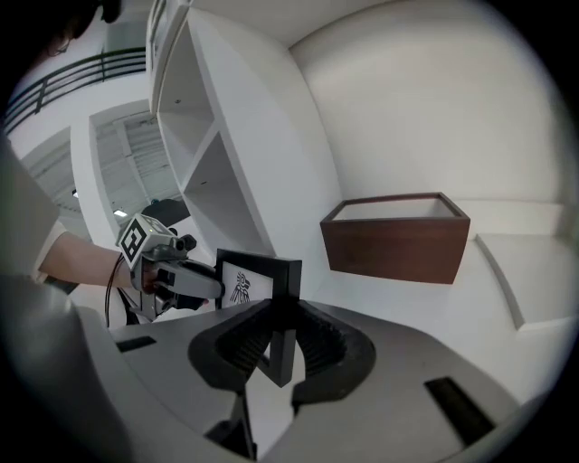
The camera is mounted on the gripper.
Query: Quick one: how much further out is pixel <325, 166> than pixel <368, 287>? I need it in centimeters. Tell me briefly.
Result: It's 5.2 centimetres deeper.
